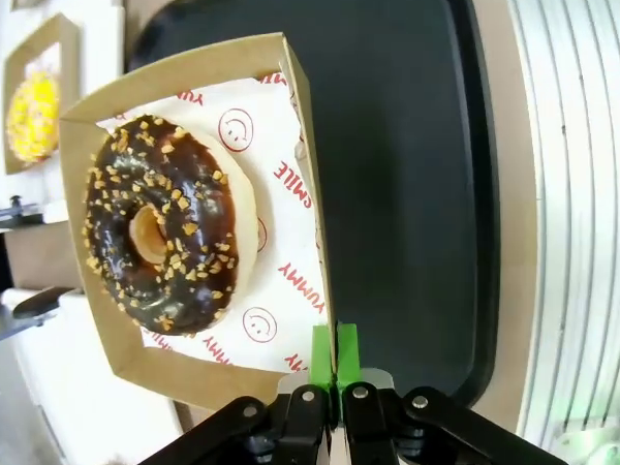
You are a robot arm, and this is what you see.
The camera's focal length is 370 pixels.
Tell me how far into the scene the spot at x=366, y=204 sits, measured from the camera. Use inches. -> 9.6 in
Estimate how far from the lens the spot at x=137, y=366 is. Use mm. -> 182 mm
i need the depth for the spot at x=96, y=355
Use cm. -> 35.0 cm
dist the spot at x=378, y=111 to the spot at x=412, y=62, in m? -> 0.040 m
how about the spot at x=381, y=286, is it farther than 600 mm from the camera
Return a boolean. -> false
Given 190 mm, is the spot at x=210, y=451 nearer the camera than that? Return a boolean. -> true
